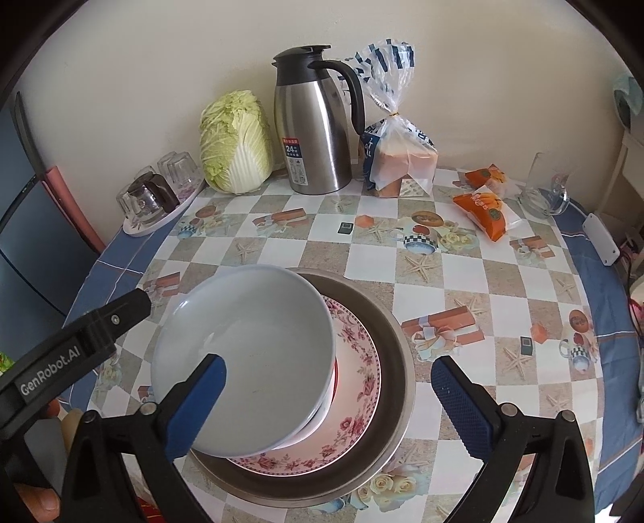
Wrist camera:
the floral plate seen at (x=358, y=385)/the grey bowl seen at (x=250, y=345) farther from lens:
The floral plate
est. distance the floral plate seen at (x=358, y=385) to the grey bowl seen at (x=250, y=345):
4.4in
proximity winner the checkered tablecloth seen at (x=462, y=281) vs the steel basin seen at (x=398, y=362):
The steel basin
pixel (x=339, y=120) camera distance:
13.9in
pixel (x=309, y=102) distance from viewpoint:
12.4in
pixel (x=189, y=172) observed depth:
20.7in
pixel (x=435, y=473) depth:
6.9in
